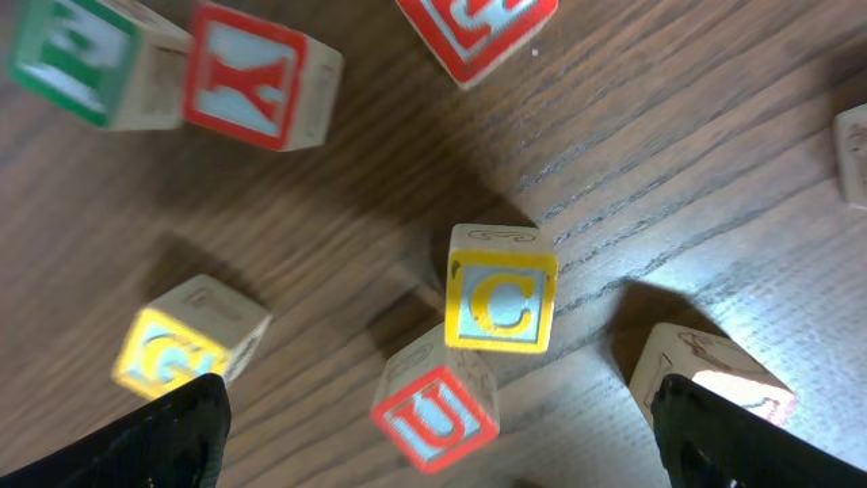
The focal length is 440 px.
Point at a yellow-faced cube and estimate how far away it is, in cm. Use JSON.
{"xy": [501, 282], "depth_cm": 12.1}
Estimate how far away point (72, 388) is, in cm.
17.9
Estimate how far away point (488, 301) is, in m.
0.122
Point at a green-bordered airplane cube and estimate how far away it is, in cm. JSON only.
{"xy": [98, 52], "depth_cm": 11.2}
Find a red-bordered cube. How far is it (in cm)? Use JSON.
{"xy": [474, 31], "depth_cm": 10.5}
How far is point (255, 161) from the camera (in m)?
0.148
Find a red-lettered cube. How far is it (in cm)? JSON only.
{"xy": [263, 76], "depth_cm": 11.1}
